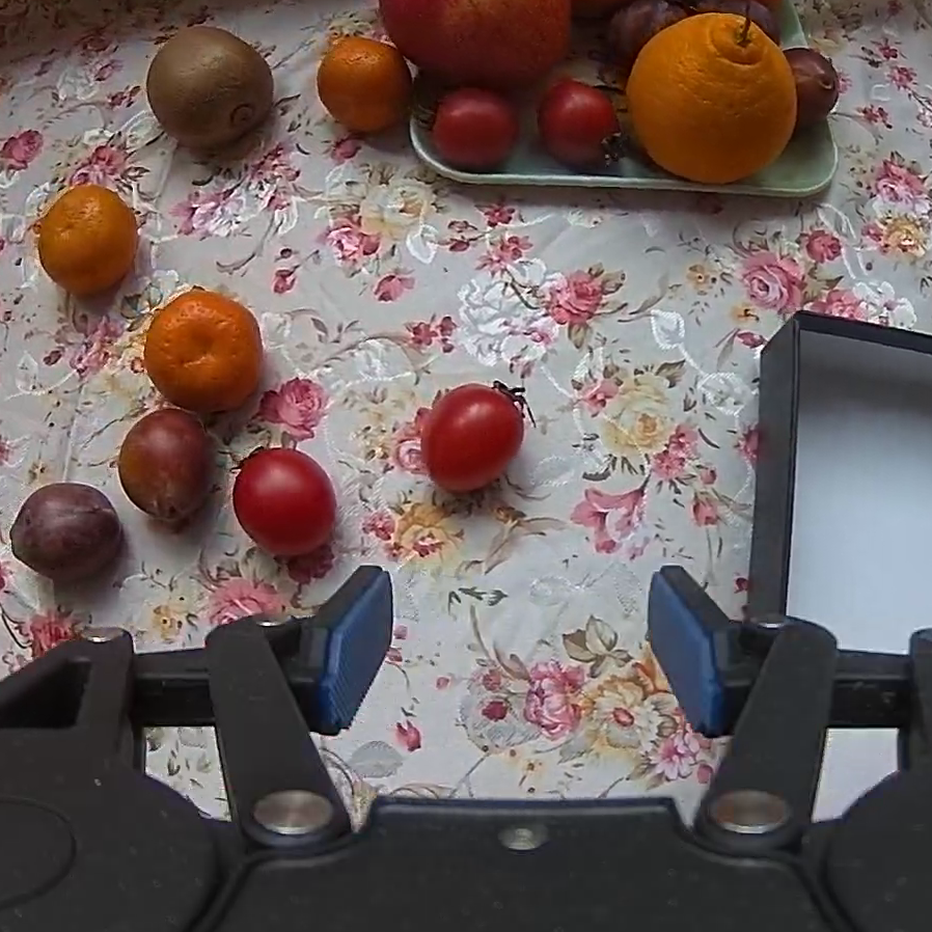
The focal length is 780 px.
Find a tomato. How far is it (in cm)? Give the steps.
Location: (470, 436)
Edges: (473, 383), (478, 490)
Size in the image = √((478 - 473)² + (490 - 383)²) = 107 px
Actual size ≈ 3.5 cm
Distance = focal length · actual size / size in the image = 780 · 3.5 / 107 = 25.5 cm
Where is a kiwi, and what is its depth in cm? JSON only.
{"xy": [208, 83], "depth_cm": 27.5}
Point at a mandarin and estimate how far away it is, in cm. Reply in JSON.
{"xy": [360, 83], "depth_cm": 28.7}
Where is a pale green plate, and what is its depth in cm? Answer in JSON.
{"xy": [815, 168], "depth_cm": 32.0}
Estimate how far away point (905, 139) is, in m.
0.337
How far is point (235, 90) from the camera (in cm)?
28.1
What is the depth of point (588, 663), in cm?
25.4
